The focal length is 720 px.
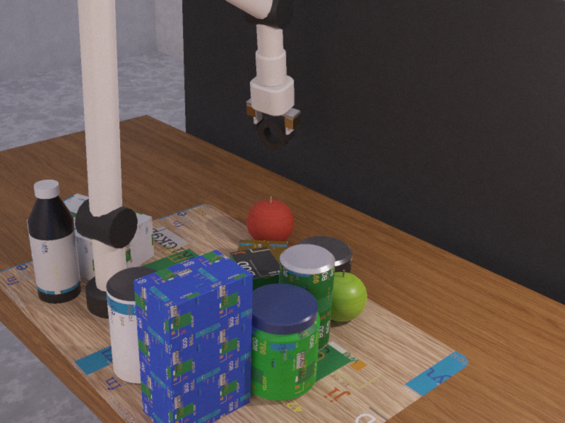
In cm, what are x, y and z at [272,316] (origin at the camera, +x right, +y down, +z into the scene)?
(-1.0, 11.3, 76.5)

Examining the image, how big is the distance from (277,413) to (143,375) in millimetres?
153

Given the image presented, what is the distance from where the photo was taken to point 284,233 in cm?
108.7

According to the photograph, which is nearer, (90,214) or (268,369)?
(268,369)

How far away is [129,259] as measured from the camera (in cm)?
102.2

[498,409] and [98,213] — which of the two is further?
[98,213]

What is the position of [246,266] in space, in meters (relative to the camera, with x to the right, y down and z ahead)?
(-0.046, 0.071, 0.918)

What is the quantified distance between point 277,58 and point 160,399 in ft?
1.905

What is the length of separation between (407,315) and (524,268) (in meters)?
0.306

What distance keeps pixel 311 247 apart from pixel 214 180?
493 millimetres

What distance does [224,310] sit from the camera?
0.714 metres

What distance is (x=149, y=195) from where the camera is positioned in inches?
49.49

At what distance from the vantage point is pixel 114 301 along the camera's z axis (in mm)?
770

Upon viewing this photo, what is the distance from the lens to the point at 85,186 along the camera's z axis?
128.1 cm

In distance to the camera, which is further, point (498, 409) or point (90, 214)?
point (90, 214)

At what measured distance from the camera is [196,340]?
0.705 m

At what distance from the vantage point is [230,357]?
0.748 meters

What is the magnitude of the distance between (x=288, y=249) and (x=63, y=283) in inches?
12.24

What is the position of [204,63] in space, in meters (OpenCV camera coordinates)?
(-0.175, -0.332, 1.609)

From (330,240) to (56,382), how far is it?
1226 millimetres

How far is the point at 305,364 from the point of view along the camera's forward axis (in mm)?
787
